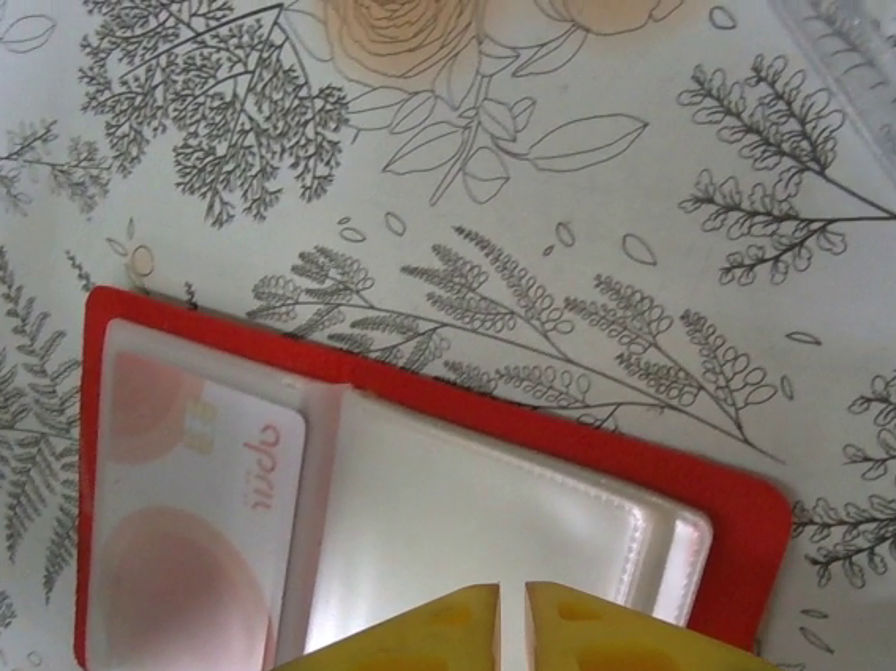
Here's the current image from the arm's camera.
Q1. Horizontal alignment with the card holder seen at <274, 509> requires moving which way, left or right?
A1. left

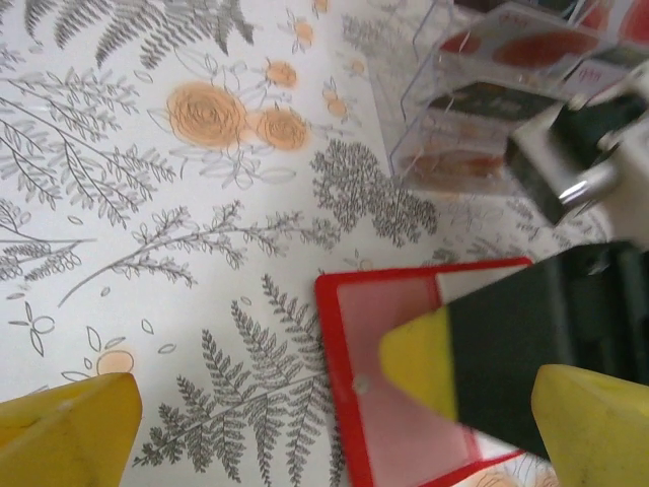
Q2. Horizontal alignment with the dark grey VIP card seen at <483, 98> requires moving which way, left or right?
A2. right

